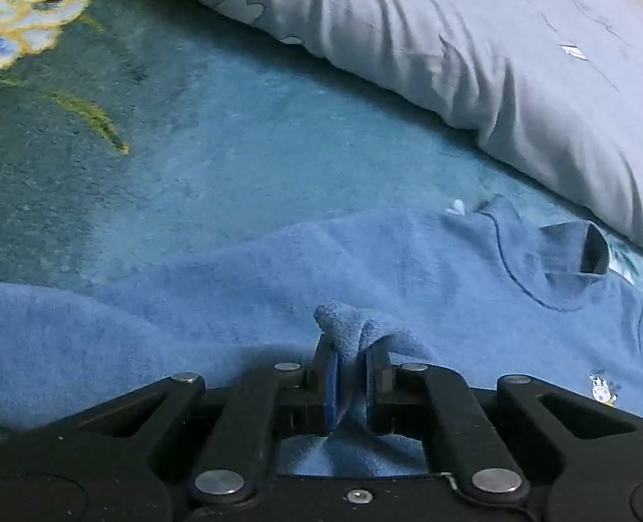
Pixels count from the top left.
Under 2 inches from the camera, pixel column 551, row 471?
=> no
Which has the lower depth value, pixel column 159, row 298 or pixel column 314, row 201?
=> pixel column 159, row 298
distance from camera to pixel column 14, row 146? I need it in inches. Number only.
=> 8
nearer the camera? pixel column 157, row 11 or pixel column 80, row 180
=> pixel column 80, row 180
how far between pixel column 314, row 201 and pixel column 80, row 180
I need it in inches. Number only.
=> 5
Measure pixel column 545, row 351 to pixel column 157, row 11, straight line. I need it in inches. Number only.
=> 13
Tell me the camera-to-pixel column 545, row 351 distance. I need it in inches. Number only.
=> 11
